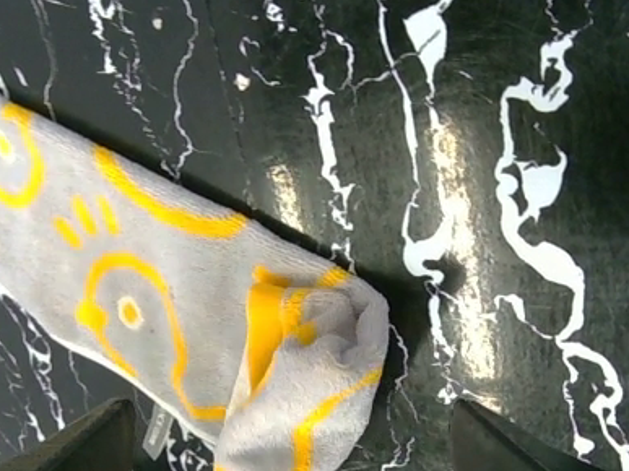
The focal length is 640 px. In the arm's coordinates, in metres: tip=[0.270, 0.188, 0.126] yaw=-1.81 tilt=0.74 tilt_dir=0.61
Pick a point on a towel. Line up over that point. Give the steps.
Towel: at (210, 301)
Where the gripper would land: (467, 281)
Gap right in the picture ≈ -0.118 m
Gap up in the picture ≈ -0.029 m
Picture right, in the arm's axes = (cos(yaw), sin(yaw)) = (cos(-1.81), sin(-1.81)) = (-0.237, -0.972)
Picture up, in the arm's axes = (-sin(yaw), cos(yaw)) = (0.972, -0.237)
Move = gap right × picture right + gap up × picture up = -0.118 × (-0.237, -0.972) + (-0.029) × (0.972, -0.237) = (0.000, 0.122) m
Target = tip + move = (0.270, 0.188) + (0.000, 0.122) = (0.270, 0.310) m
Distance to move = √(0.000² + 0.122²) = 0.122 m
Already lined up (within 0.02 m)? 0.122 ≥ 0.02, so no
